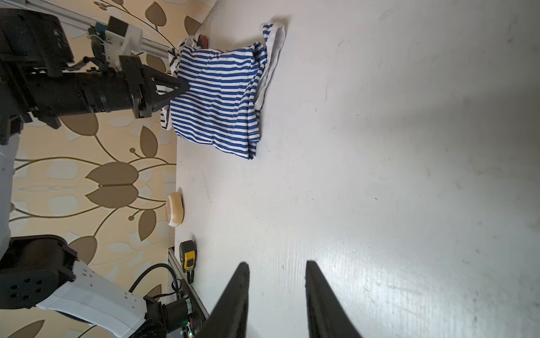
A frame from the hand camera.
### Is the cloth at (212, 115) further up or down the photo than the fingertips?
up

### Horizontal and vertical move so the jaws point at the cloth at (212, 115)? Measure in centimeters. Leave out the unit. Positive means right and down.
[-11.6, -0.9]

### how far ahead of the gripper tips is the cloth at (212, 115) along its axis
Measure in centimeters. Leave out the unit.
29.8

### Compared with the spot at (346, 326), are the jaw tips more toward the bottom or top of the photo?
top

